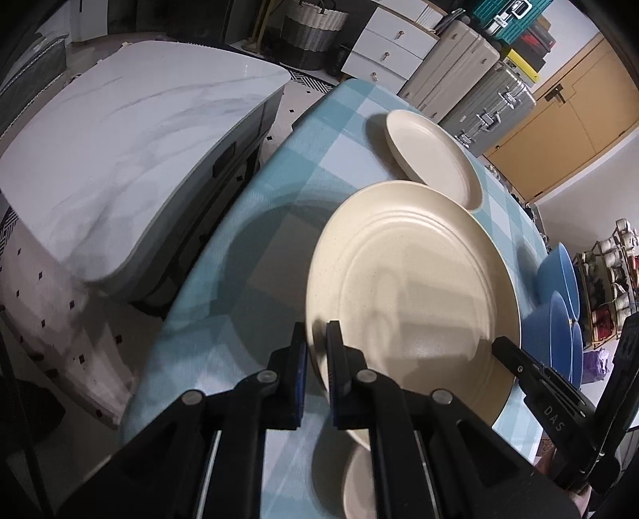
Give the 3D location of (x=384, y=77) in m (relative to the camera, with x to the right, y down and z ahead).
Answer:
(0.366, -1.017, 1.005)

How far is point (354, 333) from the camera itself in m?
0.14

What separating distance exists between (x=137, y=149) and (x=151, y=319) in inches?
16.24

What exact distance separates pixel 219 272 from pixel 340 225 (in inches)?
3.72

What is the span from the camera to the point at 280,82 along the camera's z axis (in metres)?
0.41

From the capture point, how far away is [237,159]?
0.46 metres

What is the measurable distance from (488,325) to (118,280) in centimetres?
40.2

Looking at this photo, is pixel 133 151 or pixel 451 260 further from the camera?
pixel 133 151

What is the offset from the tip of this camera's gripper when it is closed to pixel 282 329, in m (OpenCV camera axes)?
(-0.025, 0.013, 0.043)

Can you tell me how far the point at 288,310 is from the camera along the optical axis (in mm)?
180

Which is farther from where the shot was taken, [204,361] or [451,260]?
[451,260]

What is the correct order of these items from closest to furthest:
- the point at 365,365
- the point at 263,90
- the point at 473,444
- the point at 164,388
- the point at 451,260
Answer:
the point at 473,444 < the point at 365,365 < the point at 164,388 < the point at 451,260 < the point at 263,90

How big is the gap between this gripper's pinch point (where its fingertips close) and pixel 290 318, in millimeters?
52

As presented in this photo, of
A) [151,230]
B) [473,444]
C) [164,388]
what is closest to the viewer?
[473,444]

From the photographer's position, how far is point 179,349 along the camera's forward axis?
5.59 inches

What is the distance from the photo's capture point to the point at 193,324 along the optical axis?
0.499 ft

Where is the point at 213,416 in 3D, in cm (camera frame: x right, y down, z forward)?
(-3.3, 4.8, 6.1)

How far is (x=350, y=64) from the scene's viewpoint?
39.07 inches

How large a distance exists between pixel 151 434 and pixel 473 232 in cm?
24.7

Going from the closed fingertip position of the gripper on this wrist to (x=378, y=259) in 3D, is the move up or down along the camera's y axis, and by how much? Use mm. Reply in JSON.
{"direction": "up", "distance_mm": 38}

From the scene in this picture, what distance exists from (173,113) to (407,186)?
0.39m

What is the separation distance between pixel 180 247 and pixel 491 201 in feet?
1.94

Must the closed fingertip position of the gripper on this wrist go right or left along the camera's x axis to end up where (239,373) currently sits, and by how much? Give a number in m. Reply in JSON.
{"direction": "left", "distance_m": 0.054}

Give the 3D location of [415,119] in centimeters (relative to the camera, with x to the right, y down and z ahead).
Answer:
(16.2, -24.0, 32.8)

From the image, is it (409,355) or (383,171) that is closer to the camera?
(409,355)

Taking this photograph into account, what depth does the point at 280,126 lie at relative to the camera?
849 millimetres

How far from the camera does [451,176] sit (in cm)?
33.9
